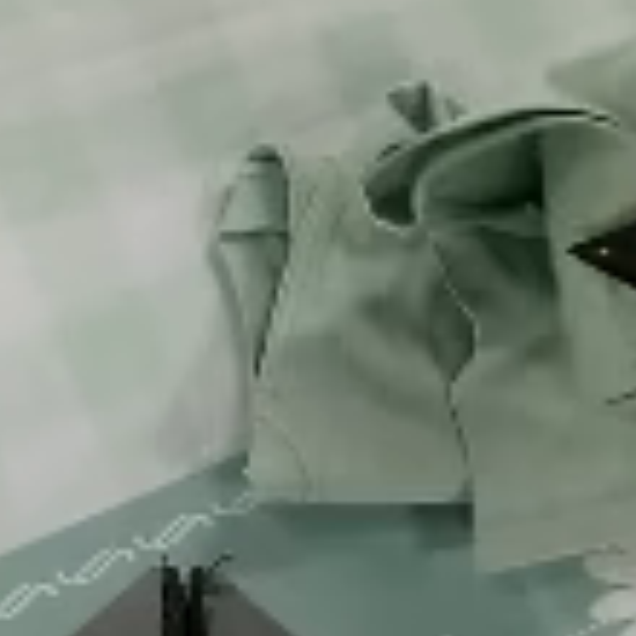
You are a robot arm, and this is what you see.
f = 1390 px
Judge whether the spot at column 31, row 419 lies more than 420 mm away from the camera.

yes

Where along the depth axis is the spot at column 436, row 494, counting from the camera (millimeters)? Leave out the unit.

600

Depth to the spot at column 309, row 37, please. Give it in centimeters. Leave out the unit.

61.3

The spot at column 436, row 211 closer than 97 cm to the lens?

yes

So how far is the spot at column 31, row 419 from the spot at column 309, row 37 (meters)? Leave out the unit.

0.208

